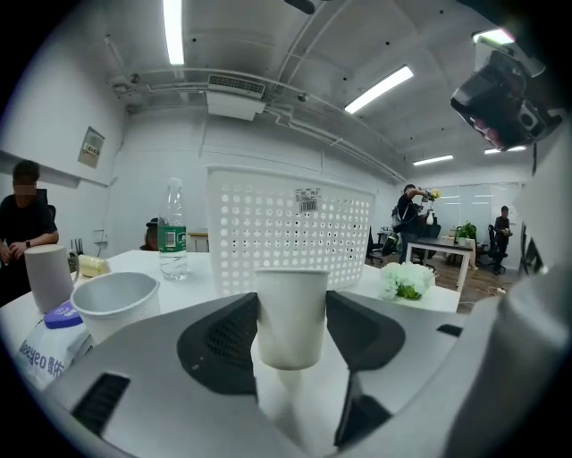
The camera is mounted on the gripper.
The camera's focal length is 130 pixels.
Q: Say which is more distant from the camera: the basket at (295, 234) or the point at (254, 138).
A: point at (254, 138)
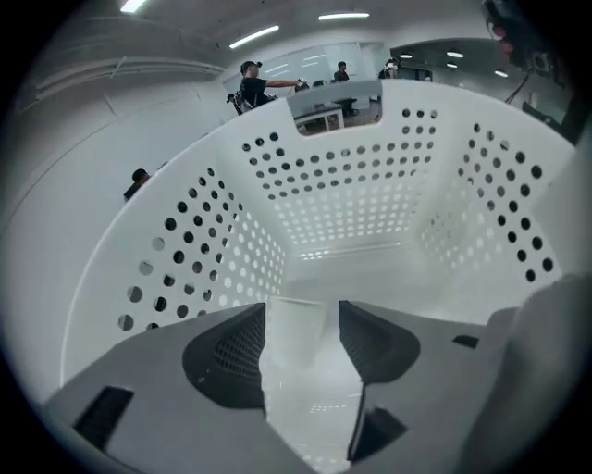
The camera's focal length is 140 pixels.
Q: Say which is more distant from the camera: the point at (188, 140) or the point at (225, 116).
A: point at (225, 116)
